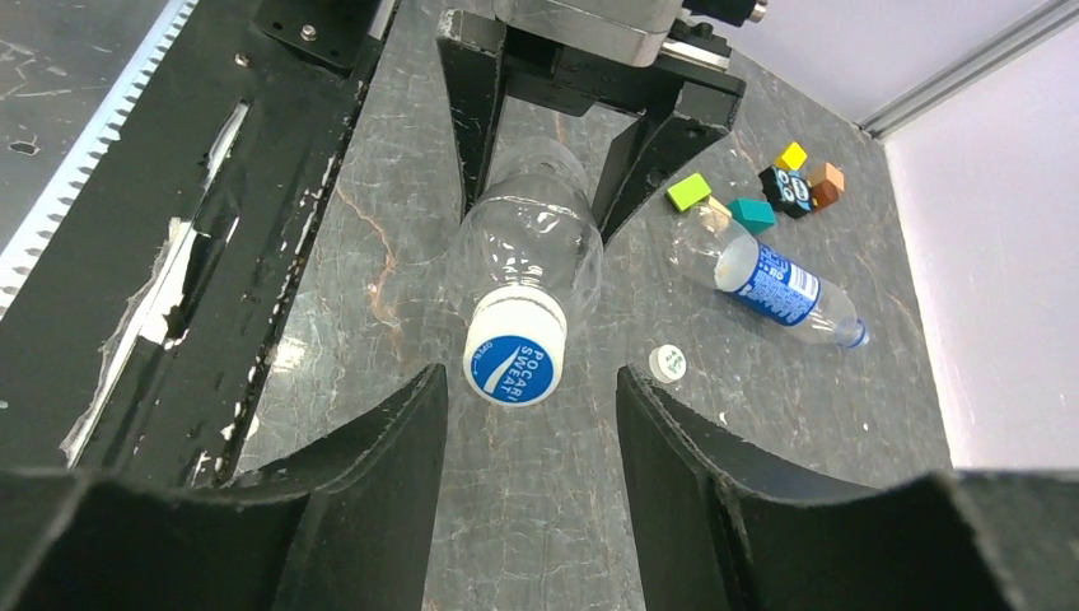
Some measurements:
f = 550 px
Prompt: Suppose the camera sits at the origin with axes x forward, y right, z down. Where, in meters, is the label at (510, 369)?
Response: 0.162, -0.008, 0.018

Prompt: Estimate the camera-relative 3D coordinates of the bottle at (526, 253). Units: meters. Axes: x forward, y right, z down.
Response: 0.194, -0.004, -0.019

